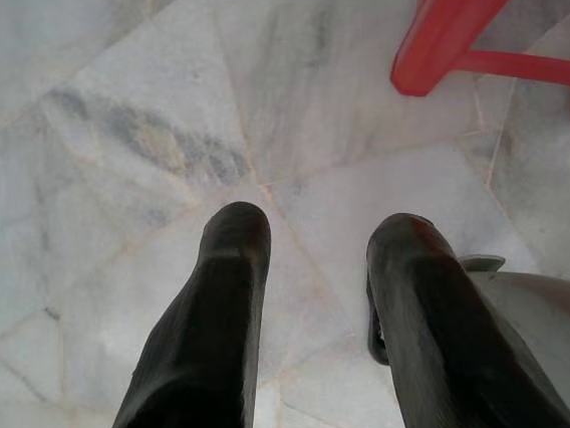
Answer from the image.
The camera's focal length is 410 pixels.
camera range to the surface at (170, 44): 27.3 in
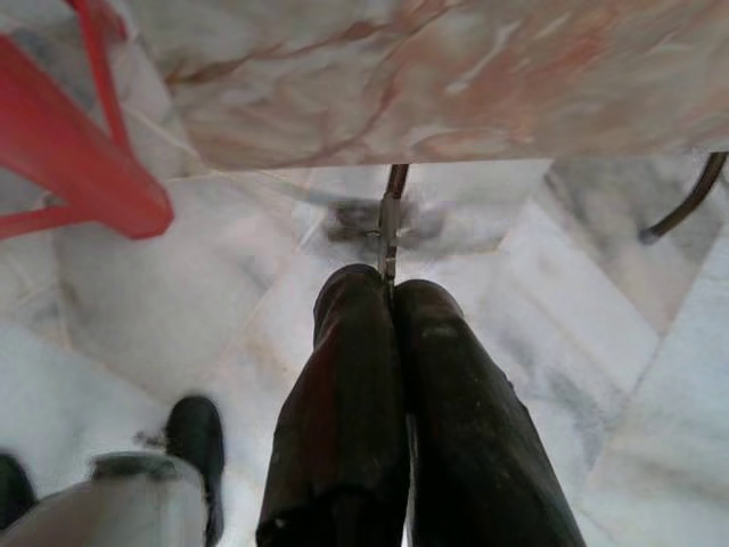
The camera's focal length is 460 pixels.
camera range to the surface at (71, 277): 24.6 in
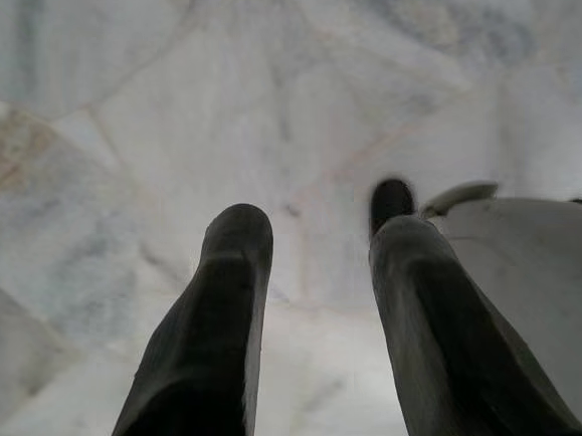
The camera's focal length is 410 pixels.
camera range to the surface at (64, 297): 30.0 in
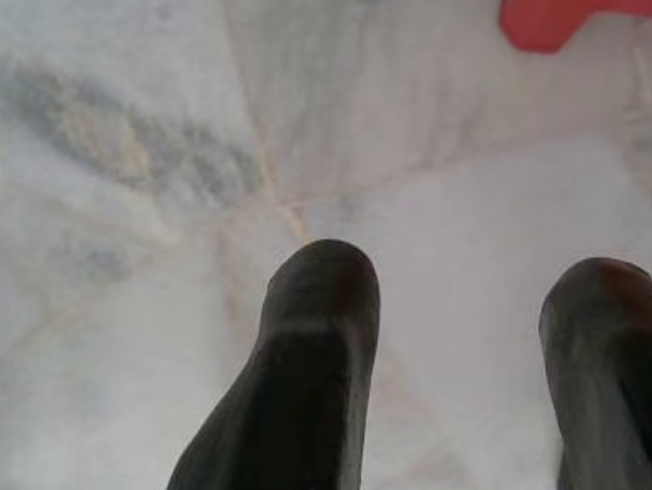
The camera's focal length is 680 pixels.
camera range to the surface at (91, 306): 27.2 in
